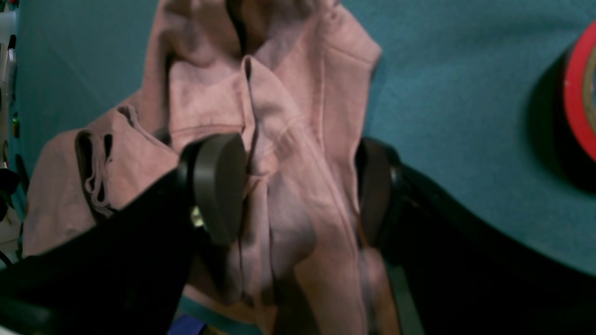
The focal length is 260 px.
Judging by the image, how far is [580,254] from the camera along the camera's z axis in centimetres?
8.0

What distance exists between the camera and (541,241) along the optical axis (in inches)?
3.33

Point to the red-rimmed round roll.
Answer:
(585, 97)
